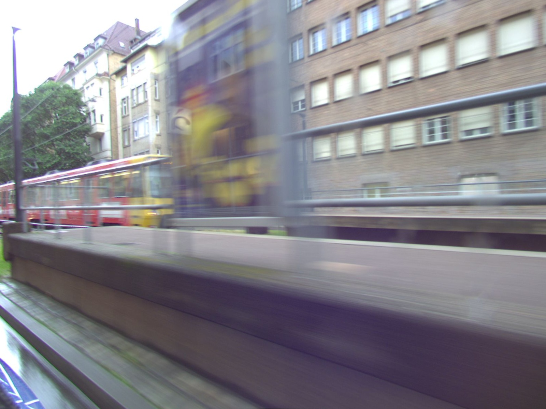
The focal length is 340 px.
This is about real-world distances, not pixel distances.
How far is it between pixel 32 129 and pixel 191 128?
1709 inches

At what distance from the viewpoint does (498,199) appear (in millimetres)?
1428

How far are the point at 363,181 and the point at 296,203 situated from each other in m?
0.39

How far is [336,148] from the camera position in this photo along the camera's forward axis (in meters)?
1.92

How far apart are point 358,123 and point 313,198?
0.52 m

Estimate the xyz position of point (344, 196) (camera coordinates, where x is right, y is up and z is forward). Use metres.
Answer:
(0.41, 0.04, 1.92)

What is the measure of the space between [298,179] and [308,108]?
1.48 feet

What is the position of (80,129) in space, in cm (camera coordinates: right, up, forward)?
(-2198, 842, 3901)

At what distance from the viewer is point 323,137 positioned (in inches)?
81.0

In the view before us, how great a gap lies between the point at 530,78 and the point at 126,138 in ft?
139

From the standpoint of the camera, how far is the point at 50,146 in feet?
124

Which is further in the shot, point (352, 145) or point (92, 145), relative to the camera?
point (92, 145)

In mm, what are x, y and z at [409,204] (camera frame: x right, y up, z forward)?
(668, 1, 1657)

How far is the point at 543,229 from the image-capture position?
7.44 metres

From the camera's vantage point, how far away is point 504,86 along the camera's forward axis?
140cm

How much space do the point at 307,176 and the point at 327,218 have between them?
27cm

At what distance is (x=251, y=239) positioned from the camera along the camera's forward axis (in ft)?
44.8

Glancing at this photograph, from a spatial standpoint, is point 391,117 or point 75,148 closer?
point 391,117

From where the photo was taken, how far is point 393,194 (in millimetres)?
1718

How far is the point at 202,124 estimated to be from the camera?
103 inches

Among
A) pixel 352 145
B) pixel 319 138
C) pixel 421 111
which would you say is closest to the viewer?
pixel 421 111

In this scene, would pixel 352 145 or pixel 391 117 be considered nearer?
pixel 391 117

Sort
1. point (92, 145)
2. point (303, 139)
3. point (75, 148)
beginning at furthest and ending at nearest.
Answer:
point (92, 145)
point (75, 148)
point (303, 139)
